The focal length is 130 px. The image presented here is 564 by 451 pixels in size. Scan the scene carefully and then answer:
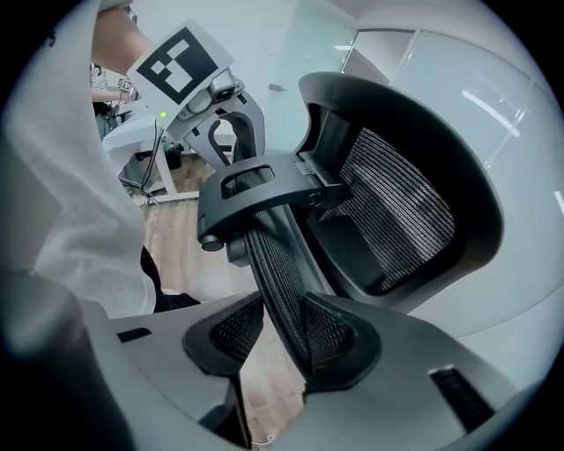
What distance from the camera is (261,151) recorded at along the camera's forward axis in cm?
19.0

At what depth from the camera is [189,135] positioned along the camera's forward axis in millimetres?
125

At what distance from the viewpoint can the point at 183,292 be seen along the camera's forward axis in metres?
0.645

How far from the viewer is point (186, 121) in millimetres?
112

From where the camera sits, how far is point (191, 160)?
1339mm

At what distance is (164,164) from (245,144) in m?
0.963

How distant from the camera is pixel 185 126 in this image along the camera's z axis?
115mm

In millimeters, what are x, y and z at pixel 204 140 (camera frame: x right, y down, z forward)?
(-98, -106, 137)

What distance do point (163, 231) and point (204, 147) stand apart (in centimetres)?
103.6

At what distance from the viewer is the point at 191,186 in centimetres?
112.4

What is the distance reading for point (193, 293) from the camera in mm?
658

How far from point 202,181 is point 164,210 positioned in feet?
1.568

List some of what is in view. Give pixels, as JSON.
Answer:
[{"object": "backrest mesh", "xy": [397, 211]}]

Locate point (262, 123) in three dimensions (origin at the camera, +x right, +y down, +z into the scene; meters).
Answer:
(-0.029, -0.144, 0.164)
